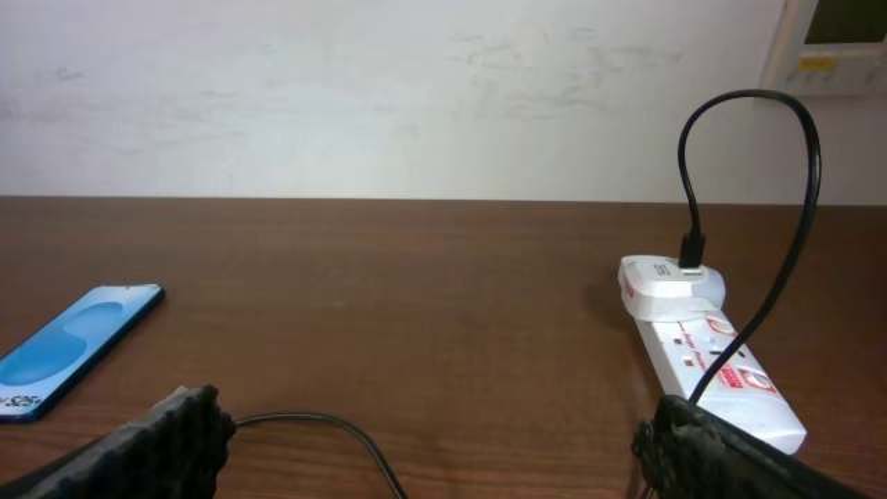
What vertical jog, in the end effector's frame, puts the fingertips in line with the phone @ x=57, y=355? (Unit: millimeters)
Down by 154 millimeters.

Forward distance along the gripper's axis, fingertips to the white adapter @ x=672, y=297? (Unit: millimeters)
221 millimeters.

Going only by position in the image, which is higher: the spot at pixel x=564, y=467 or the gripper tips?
The gripper tips.

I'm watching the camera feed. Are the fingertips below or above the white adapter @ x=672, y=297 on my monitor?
Below.

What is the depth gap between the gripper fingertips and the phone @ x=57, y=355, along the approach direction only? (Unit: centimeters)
21.3 centimeters.

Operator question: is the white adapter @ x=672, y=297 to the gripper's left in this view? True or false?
False.

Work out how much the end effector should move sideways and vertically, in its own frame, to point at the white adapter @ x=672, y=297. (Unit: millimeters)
Right by 174 millimeters, down by 102 millimeters.

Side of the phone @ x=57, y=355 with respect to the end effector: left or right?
Left.

